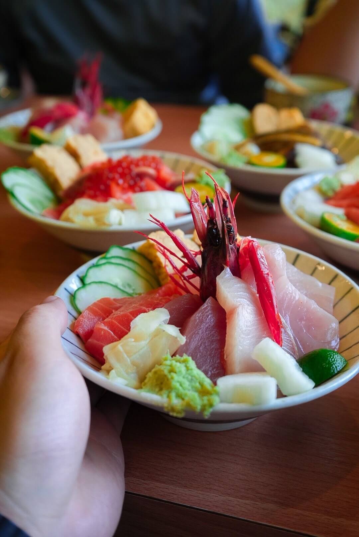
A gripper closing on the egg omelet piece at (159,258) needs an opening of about 3.5 centimetres.
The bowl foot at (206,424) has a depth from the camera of 43.2 centimetres.
